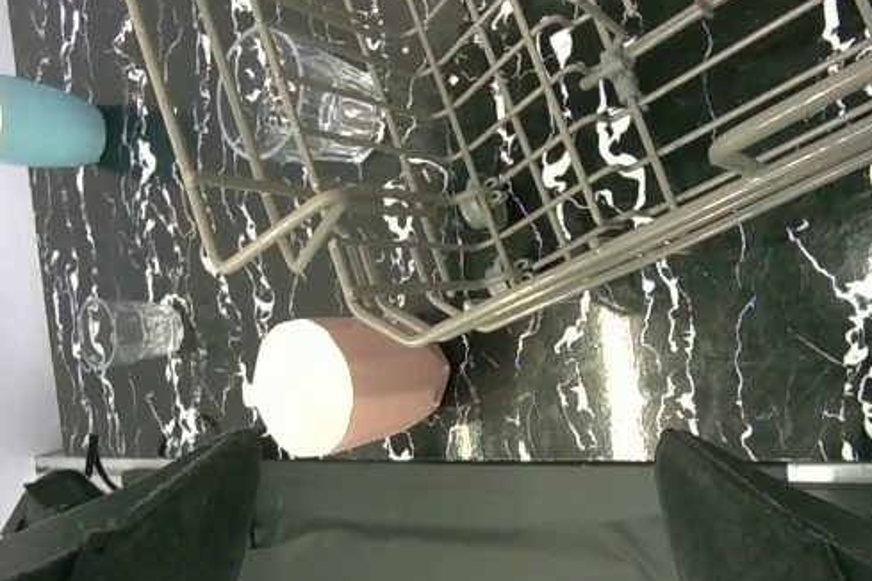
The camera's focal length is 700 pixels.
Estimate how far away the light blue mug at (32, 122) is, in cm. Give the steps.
True size ~ 7.6 cm
Edges: (28, 164), (36, 83)
Size in the image = sqrt((36 - 28)**2 + (164 - 83)**2) = 81 px
Depth = focal length * true size / size in the image = 700 * 7.6 / 81 = 65.7 cm
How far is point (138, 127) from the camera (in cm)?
67.1
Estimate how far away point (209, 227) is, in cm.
25.2
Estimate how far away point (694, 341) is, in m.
0.39
